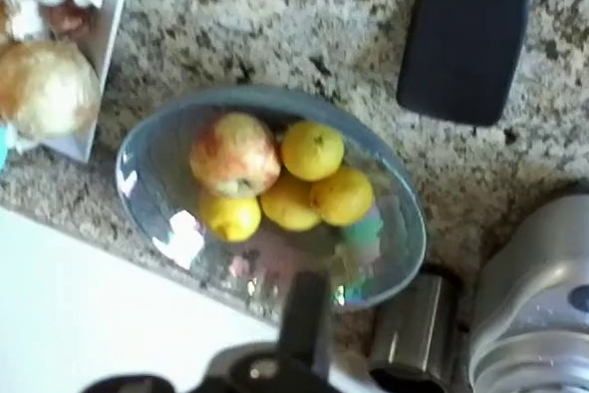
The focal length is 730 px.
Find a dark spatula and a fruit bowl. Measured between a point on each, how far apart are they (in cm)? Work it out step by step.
Dark spatula: at (467, 25), depth ≈ 58.4 cm
Fruit bowl: at (371, 254), depth ≈ 74.2 cm
Difference across the image ≈ 20.5 cm
Depth difference = 74.2 - 58.4 = 15.8 cm
Distance = √(difference across the image² + depth difference²) = √(20.5² + 15.8²) = 25.9 cm
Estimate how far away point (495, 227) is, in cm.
78.8
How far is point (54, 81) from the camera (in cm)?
65.3
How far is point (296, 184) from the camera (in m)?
0.719
